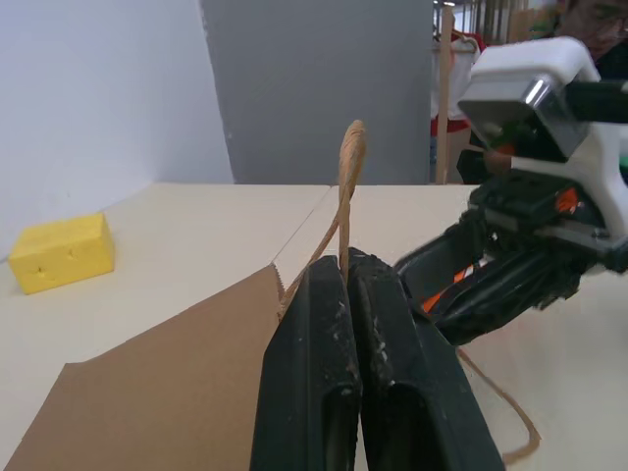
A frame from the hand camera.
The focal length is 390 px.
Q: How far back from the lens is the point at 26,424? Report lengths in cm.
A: approximately 26.9 cm
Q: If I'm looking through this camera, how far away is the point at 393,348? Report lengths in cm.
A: approximately 5.9 cm
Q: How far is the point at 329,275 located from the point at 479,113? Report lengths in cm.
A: approximately 11.0 cm
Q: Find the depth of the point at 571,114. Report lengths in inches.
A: approximately 5.3 in
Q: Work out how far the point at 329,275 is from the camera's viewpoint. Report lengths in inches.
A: approximately 3.0 in
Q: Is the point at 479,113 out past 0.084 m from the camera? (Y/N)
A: Y
